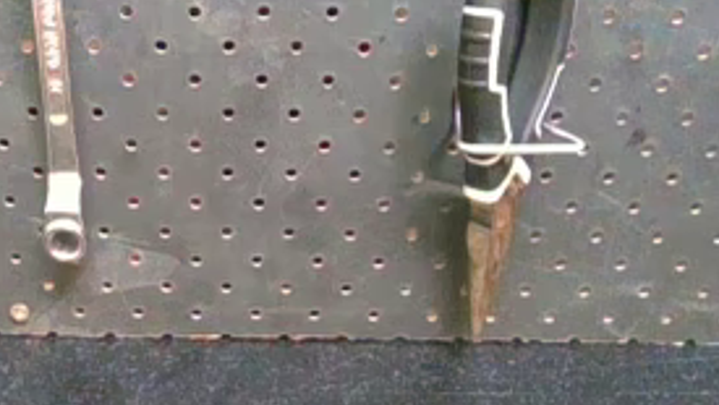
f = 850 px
**Question:** How far does the spot at pixel 417,95 lie from the point of view of this shot? Report lengths in inches.
**Answer:** Its depth is about 13.5 inches.

**Question:** Work out how far the spot at pixel 417,95 is from the spot at pixel 487,171. Report lengths in inches.
**Answer:** Close to 1.7 inches.

**Question:** what is distance between the spot at pixel 639,64 and the spot at pixel 558,189
Report lengths in inches.
**Answer:** About 2.2 inches, straight-line.

**Question:** Out of the spot at pixel 487,171 and the spot at pixel 511,351, which one is the farther away?
**Answer:** The spot at pixel 511,351 is further.

**Question:** How far into the scene is the spot at pixel 558,189, counting from the camera? Report lengths in inches.
**Answer:** The spot at pixel 558,189 sits about 14.5 inches away.

